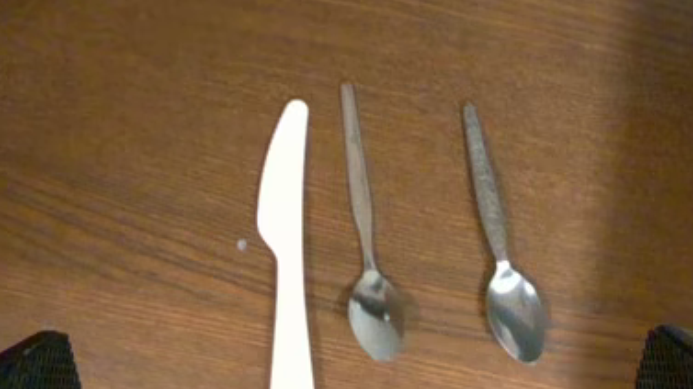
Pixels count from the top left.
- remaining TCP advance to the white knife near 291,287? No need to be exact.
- 165 millimetres
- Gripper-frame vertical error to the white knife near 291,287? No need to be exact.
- down by 118 millimetres
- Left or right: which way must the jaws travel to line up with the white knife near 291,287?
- left
